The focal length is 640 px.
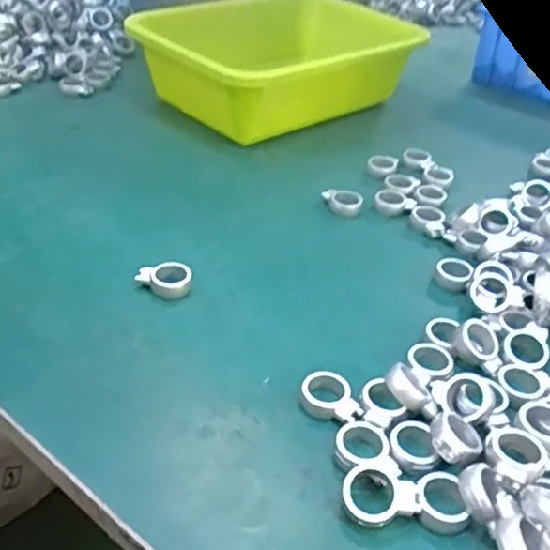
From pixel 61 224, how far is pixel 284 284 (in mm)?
167

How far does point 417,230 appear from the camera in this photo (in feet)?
1.571

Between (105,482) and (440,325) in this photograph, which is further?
(440,325)

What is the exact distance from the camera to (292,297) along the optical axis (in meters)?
0.407

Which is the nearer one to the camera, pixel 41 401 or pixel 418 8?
pixel 41 401

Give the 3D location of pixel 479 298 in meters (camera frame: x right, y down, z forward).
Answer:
(0.132, 0.015, 0.410)

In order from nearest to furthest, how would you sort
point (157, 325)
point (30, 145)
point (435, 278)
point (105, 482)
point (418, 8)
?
point (105, 482) < point (157, 325) < point (435, 278) < point (30, 145) < point (418, 8)

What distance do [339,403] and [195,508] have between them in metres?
0.087

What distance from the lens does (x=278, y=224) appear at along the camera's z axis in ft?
1.565

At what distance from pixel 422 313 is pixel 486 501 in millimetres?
154

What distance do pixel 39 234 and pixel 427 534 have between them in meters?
0.315

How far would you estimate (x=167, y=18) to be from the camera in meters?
0.631

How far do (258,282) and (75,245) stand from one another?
127 millimetres

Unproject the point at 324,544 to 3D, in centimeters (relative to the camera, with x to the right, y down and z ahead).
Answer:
(2.1, 11.5, 27.1)

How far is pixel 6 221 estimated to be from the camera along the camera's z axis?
0.446 m

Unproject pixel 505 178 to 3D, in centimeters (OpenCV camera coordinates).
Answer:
(20.0, -8.3, 55.1)

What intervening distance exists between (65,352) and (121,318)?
0.038 metres

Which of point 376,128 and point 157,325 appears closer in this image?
point 157,325

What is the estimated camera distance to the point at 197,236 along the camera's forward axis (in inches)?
17.73

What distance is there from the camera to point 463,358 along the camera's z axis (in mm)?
361

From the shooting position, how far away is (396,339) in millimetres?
387

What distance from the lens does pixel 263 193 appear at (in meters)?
0.513

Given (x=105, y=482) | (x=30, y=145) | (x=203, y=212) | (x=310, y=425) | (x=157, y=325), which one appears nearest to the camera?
(x=105, y=482)
